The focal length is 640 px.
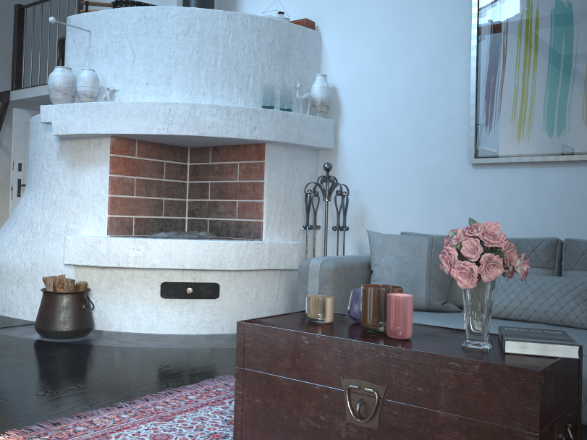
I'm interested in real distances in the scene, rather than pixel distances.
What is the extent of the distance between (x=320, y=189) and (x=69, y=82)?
77.4 inches

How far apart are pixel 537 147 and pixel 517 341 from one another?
8.76ft

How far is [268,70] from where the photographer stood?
4.70 meters

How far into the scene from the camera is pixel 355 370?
1791 millimetres

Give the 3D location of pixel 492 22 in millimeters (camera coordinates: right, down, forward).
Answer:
(1306, -1296, 4243)

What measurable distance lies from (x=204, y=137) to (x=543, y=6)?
2.35 m

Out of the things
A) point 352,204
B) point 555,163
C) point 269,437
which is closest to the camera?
point 269,437

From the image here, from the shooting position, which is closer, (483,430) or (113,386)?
(483,430)

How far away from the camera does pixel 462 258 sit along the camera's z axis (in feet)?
5.87

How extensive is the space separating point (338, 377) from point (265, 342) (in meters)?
0.27

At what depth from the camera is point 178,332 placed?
4.47 meters

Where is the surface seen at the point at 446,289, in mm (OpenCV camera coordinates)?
(834, 380, 3552)

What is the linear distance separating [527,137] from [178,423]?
2.82 m

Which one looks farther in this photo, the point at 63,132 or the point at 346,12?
the point at 346,12

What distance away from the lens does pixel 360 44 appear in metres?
4.86

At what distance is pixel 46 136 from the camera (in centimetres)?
485

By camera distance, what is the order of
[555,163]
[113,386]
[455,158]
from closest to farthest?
1. [113,386]
2. [555,163]
3. [455,158]

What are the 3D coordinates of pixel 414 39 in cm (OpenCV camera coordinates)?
(86, -129, 460)

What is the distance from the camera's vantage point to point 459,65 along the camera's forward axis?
4404 millimetres

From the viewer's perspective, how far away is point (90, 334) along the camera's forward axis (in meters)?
4.32

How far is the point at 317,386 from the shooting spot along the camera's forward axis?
1.86m

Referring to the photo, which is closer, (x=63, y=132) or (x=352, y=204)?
(x=63, y=132)

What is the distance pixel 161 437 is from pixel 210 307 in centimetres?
216
